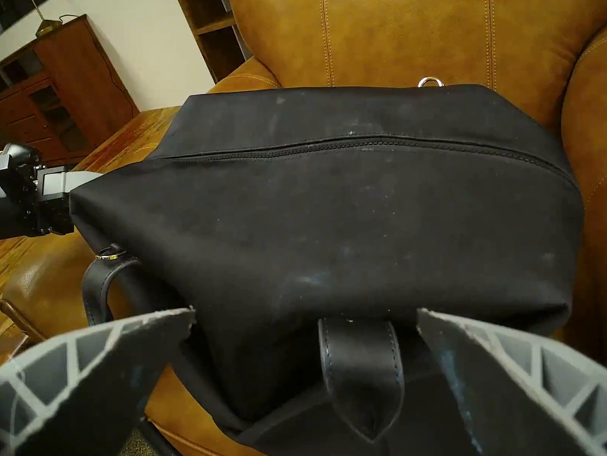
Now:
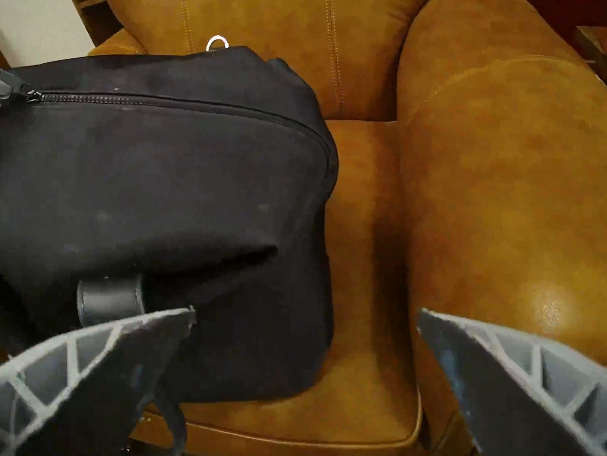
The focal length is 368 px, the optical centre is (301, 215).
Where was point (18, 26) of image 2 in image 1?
[134, 48]
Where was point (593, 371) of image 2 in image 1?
on the gripper
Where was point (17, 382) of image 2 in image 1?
on the gripper
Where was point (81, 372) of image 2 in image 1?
on the gripper
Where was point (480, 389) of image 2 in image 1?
on the gripper
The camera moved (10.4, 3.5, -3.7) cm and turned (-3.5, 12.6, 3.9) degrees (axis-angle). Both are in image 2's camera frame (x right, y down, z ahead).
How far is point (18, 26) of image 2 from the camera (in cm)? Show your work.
Same point in image 1: (134, 48)
Lens distortion: too large to triangulate
Estimated depth ≈ 192.9 cm
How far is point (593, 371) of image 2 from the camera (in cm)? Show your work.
Same point in image 1: it moves with the camera, so can't triangulate
Estimated depth ≈ 6.5 cm
